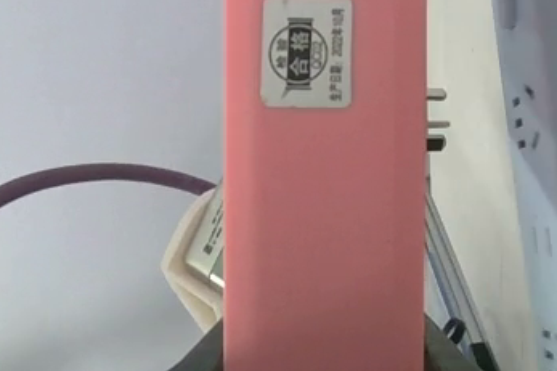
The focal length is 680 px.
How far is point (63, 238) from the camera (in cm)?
64.0
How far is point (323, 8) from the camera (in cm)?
9.6
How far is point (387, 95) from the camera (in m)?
0.097
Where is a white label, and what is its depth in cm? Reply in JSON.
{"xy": [305, 21], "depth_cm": 9.6}
